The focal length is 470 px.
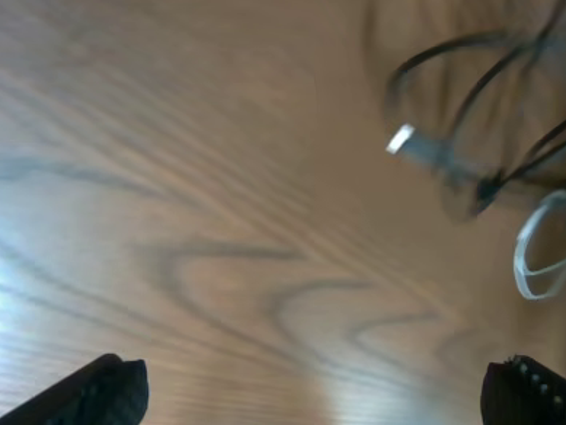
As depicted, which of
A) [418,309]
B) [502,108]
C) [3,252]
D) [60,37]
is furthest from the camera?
[418,309]

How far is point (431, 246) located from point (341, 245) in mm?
103

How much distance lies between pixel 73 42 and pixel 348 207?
203mm

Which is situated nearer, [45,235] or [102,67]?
[102,67]

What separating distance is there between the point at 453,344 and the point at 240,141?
1.162 ft

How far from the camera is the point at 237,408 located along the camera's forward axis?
378 mm

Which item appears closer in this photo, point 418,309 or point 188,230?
point 188,230

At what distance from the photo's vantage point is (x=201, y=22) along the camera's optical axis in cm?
24.5

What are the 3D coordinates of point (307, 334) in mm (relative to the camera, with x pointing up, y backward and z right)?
(-98, -382, 21)

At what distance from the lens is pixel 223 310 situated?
1.084ft

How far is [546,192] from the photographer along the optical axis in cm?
46.7

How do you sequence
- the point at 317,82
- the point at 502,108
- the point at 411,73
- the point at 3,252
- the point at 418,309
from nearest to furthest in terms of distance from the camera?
1. the point at 3,252
2. the point at 317,82
3. the point at 411,73
4. the point at 502,108
5. the point at 418,309

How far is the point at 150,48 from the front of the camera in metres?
0.239

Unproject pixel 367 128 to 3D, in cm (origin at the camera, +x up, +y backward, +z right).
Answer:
(5.8, -32.3, 5.8)

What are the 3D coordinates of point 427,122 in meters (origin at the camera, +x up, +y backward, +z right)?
(0.067, -0.348, 0.108)

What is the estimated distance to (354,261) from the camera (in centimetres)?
37.1

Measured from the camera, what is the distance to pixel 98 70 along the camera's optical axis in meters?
0.233

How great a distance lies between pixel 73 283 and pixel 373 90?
0.714 feet

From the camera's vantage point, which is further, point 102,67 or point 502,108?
point 502,108

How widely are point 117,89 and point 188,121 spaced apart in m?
0.040

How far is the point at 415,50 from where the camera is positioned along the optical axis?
314 millimetres

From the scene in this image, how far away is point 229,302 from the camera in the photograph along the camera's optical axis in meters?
0.329

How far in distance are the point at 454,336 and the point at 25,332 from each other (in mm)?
402
